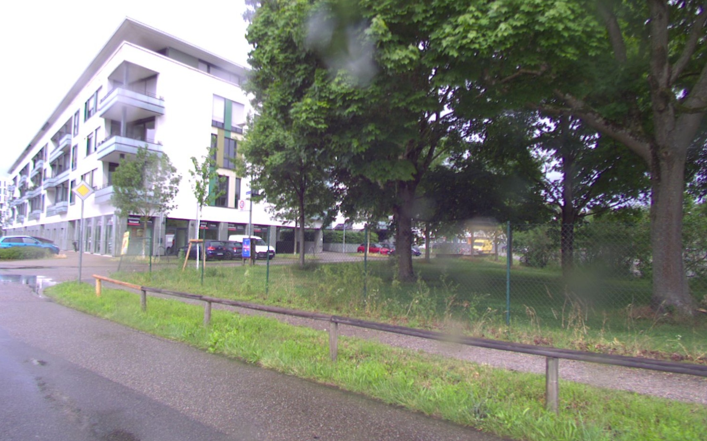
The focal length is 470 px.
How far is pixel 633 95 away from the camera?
34.8ft

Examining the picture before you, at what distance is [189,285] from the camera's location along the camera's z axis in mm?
13588

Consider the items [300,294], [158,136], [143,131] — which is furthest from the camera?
[143,131]

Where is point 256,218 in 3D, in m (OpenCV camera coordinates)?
(-9.60, -0.14, 46.16)

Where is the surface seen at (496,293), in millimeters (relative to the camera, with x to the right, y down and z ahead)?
(4671, 2334, 15924)

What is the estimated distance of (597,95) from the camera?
1108cm

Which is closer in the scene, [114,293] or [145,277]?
[114,293]

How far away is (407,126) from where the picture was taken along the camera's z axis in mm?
7598

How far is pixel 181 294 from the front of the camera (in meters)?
12.8

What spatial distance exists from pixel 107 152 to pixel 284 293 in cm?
2796

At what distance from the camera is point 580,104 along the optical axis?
999 centimetres

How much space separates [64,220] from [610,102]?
54494mm

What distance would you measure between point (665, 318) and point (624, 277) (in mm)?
20992

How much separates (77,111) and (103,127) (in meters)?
12.8

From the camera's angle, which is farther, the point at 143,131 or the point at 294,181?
the point at 143,131

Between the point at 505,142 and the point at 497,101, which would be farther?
the point at 505,142

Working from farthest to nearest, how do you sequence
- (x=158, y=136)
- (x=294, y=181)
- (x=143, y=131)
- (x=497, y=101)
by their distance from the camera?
1. (x=143, y=131)
2. (x=158, y=136)
3. (x=294, y=181)
4. (x=497, y=101)

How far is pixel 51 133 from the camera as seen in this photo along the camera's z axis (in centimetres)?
6029

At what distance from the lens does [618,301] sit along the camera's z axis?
14.2 meters

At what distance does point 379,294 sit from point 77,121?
45.6m

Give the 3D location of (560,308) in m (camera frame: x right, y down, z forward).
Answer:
(5.03, 2.09, 11.91)

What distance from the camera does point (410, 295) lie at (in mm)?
13983

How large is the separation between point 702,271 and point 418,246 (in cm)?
1253
